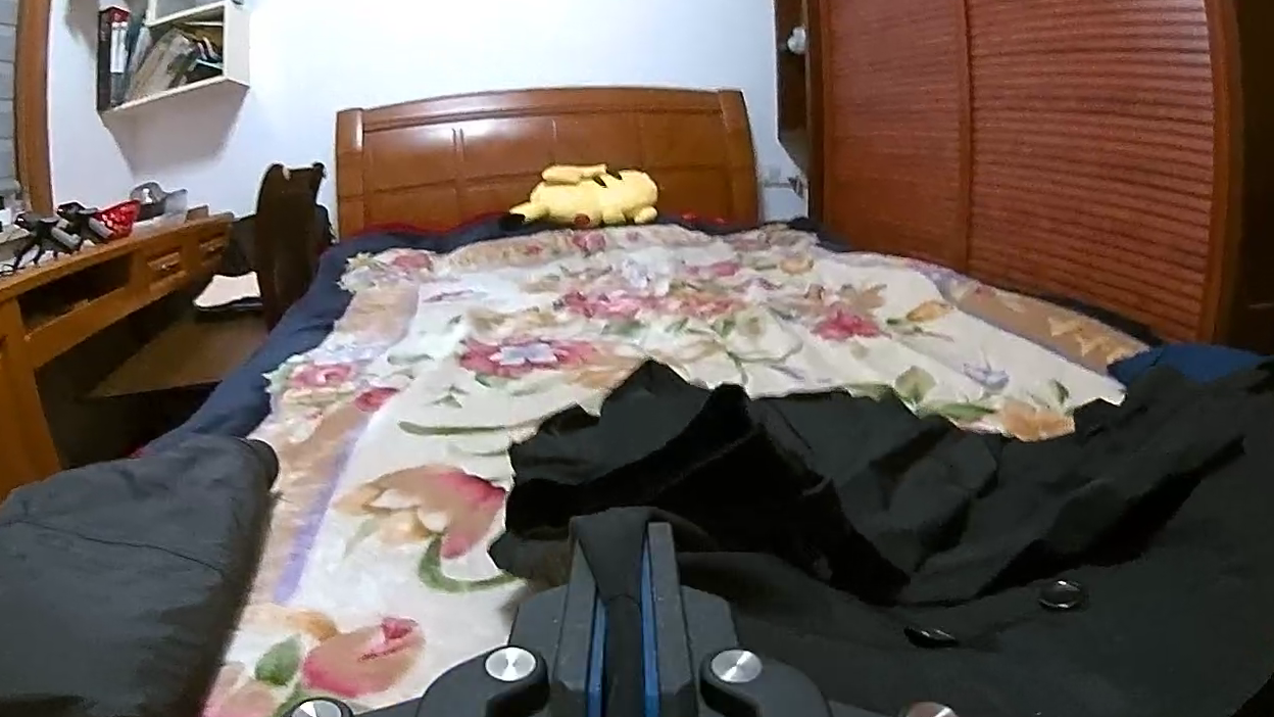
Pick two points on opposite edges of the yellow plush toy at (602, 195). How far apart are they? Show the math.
True span ≈ 38.8 cm
Edge pixels: (530, 195), (657, 195)
Span in the image = 657 - 530 = 127 px
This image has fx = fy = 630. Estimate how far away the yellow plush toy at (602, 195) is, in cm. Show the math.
Distance = focal length × true span / span in the image = 630 × 38.8 / 127 = 192.5 cm
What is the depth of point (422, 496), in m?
0.54
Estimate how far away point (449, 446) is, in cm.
62.5
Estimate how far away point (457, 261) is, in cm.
160.2
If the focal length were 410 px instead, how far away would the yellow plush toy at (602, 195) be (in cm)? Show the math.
Distance = focal length × true span / span in the image = 410 × 38.8 / 127 = 125.3 cm
